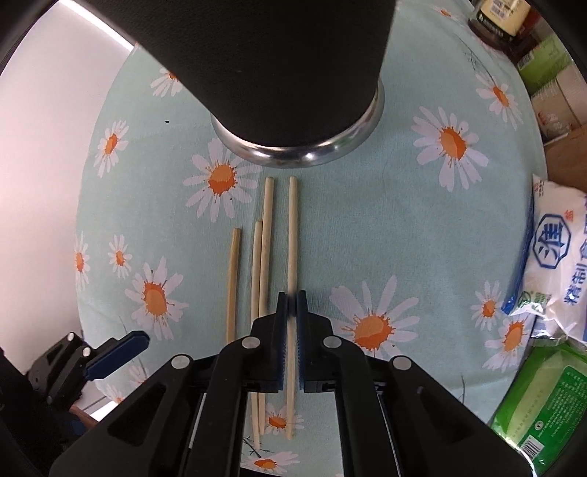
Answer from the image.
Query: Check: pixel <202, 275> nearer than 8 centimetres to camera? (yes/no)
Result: no
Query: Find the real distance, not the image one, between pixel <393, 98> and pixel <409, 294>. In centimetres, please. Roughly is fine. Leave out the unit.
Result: 13
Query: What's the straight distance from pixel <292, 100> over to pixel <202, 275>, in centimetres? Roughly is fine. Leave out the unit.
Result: 12
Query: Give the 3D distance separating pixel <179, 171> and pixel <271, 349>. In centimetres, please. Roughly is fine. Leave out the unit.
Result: 13
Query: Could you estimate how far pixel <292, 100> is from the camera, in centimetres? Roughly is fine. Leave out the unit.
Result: 7
